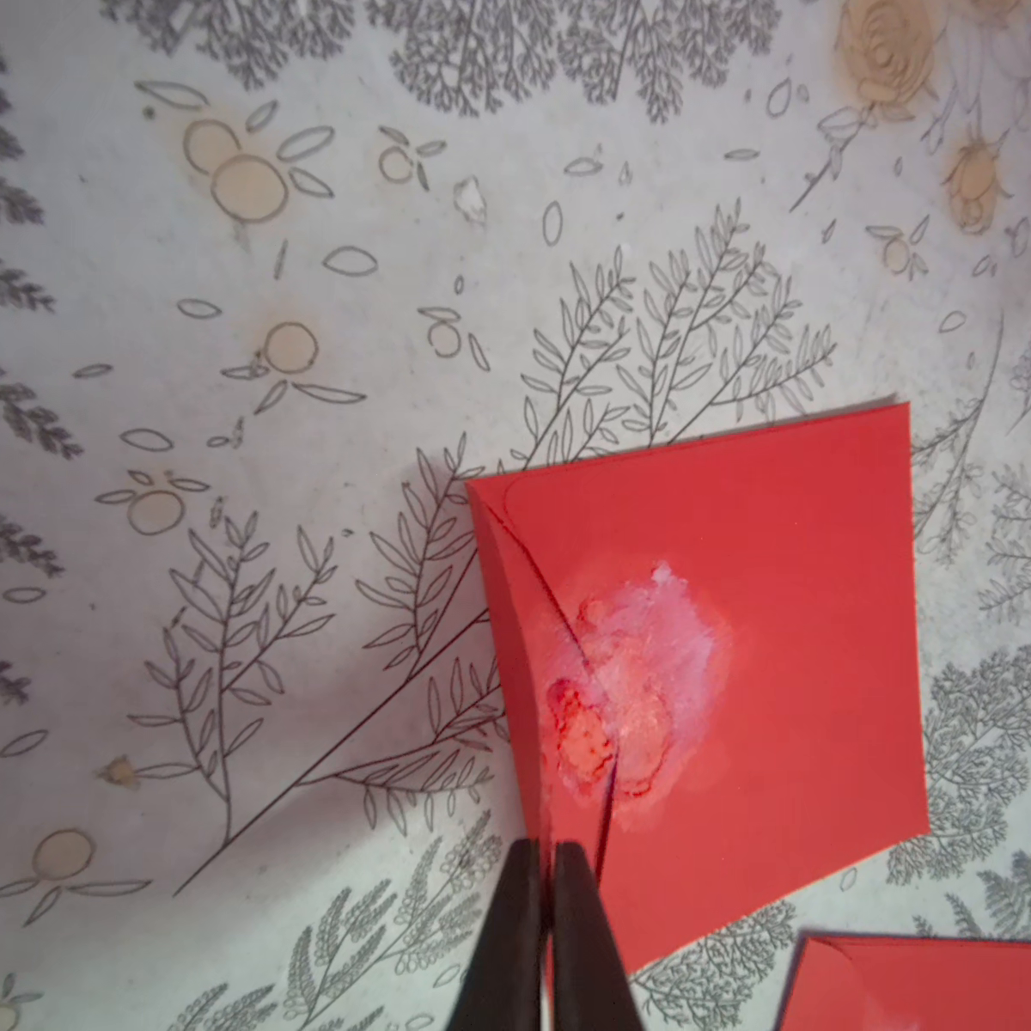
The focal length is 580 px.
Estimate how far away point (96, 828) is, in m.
0.095
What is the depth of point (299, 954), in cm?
10.7
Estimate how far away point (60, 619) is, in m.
0.090
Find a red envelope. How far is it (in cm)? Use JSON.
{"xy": [700, 577], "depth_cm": 12.2}
